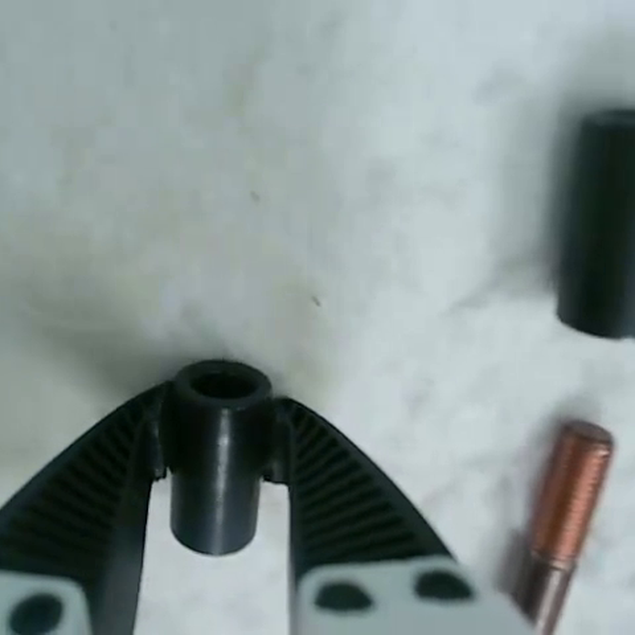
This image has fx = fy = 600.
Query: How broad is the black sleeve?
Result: 2.3 cm
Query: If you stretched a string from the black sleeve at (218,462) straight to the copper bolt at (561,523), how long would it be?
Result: 7.0 cm
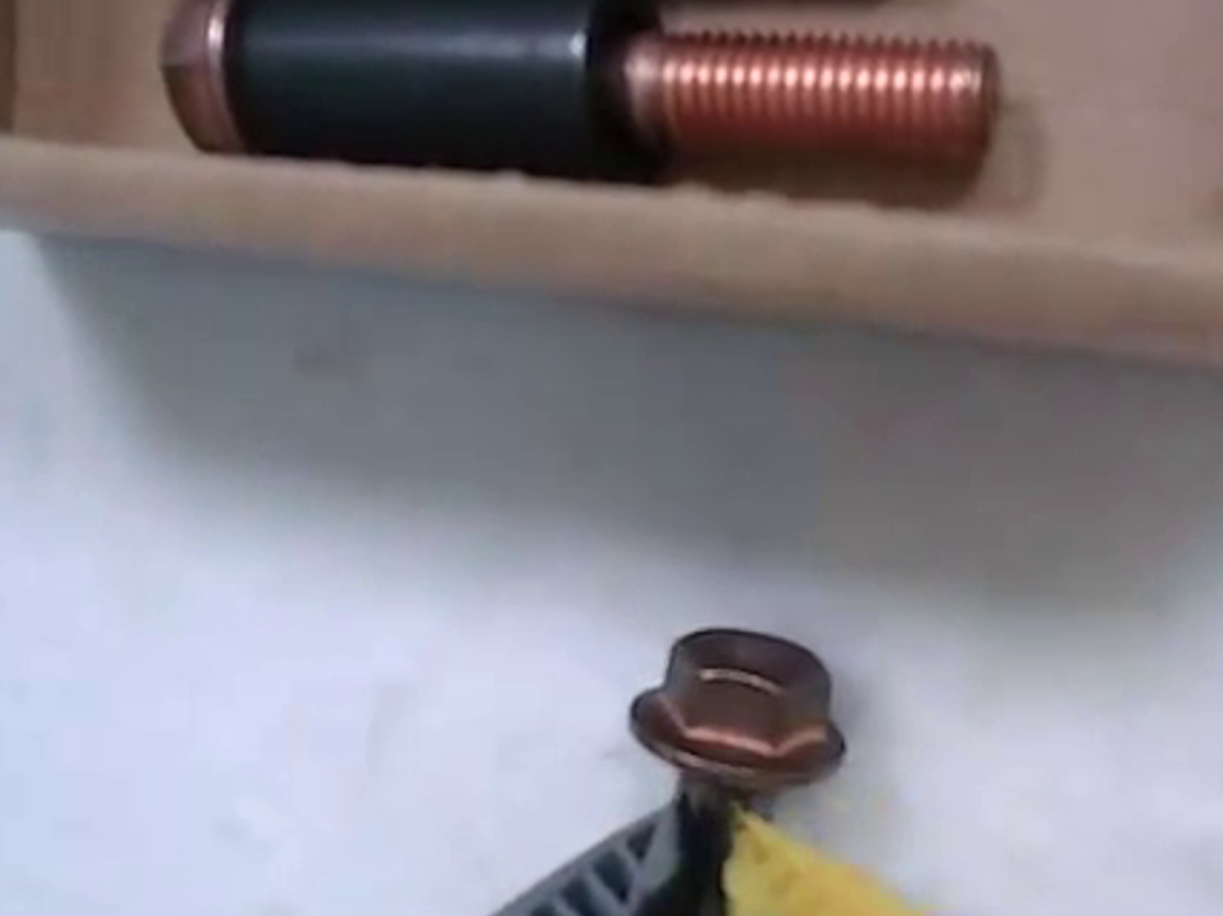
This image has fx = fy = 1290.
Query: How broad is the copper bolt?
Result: 1.8 cm
